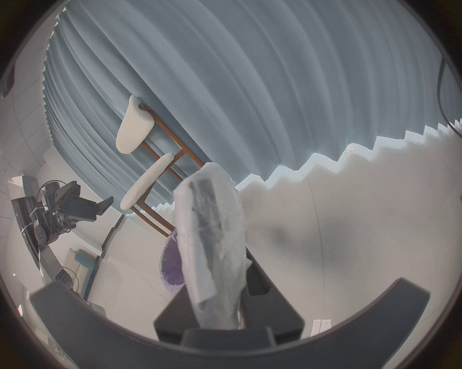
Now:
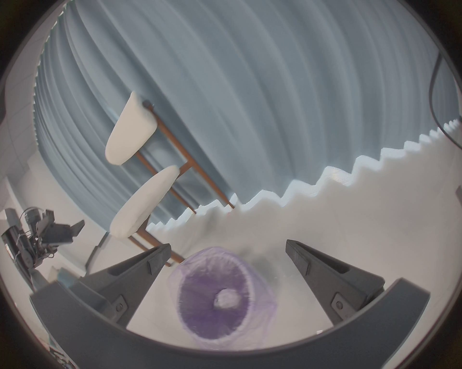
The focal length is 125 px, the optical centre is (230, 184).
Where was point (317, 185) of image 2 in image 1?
[302, 170]
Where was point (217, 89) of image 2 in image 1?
[197, 87]
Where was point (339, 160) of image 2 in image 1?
[324, 148]
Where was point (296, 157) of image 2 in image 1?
[277, 143]
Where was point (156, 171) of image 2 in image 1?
[159, 157]
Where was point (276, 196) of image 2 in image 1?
[261, 179]
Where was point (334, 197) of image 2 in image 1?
[316, 183]
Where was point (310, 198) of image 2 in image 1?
[293, 183]
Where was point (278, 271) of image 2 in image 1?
[251, 247]
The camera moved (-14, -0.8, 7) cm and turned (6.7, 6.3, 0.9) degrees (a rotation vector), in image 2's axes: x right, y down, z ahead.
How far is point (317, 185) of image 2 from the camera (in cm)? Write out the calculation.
Same point in image 1: (302, 170)
Lens distortion: too large to triangulate
Depth by eye ≈ 55.2 cm
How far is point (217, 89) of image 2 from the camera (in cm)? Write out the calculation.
Same point in image 1: (197, 87)
Lens distortion: too large to triangulate
Depth by eye ≈ 37.0 cm
